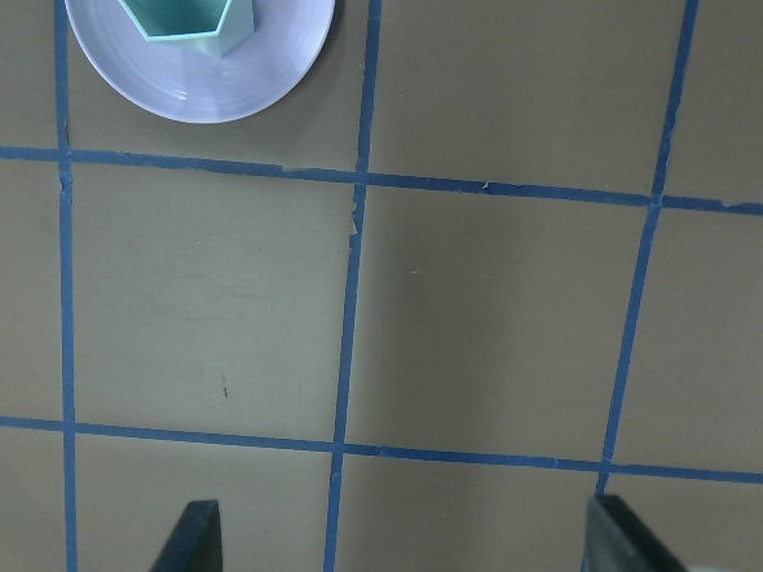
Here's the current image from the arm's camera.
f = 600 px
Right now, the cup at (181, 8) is 43.2 centimetres from the gripper tips.
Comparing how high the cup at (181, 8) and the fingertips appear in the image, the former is higher.
